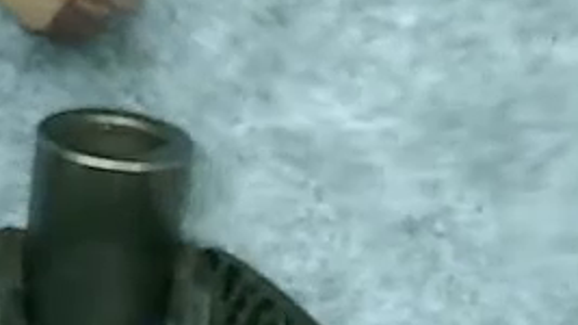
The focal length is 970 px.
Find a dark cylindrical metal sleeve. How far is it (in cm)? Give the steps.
Pixel: (109, 191)
Edge pixels: (24, 262), (171, 278)
Span in pixels = sqrt((171 - 24)^2 + (278 - 262)^2) = 148 px
True span ≈ 1.7 cm
Distance from the camera = focal length * true span / span in pixels = 970 * 1.7 / 148 = 11.1 cm
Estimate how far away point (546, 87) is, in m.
0.107
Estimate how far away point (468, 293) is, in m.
0.115
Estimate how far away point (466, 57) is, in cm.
10.8
